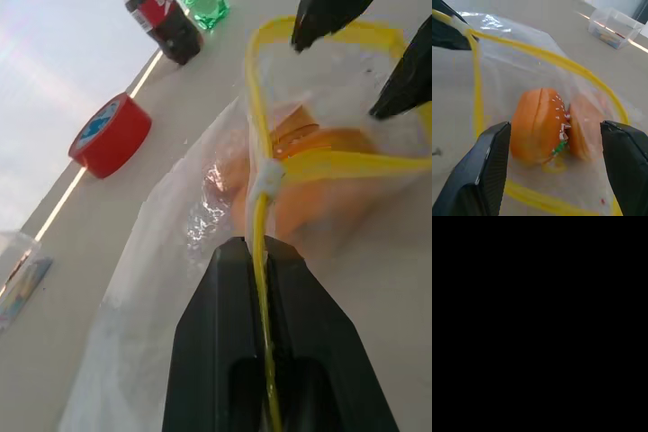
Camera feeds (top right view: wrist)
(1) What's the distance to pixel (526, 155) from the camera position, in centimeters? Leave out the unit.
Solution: 12.2
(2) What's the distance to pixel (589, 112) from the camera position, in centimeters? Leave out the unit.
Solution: 16.2
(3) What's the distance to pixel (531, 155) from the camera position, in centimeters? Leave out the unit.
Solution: 12.1
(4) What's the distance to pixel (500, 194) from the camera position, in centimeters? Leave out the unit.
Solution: 7.5
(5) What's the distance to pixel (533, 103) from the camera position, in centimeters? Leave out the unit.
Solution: 14.2
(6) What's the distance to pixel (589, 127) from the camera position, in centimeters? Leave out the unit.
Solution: 15.0
